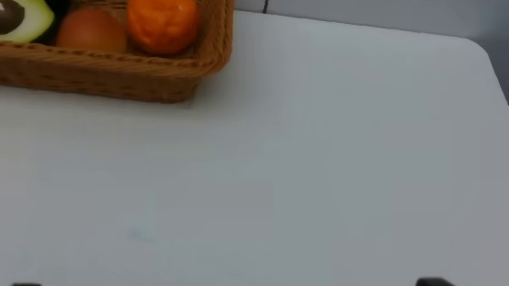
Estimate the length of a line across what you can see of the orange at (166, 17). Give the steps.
True span ≈ 7.2 cm
Edge pixels: (127, 17), (199, 17)
Apparent span = 199 − 127 = 72 px
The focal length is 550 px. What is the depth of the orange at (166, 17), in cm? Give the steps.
Distance from the camera = focal length × true span / apparent span = 550 × 7.2 / 72 = 55.0 cm
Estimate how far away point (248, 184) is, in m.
0.490
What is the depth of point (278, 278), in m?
0.429
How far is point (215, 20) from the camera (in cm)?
55.6
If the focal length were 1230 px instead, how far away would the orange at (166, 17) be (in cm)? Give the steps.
Distance from the camera = focal length × true span / apparent span = 1230 × 7.2 / 72 = 123.0 cm
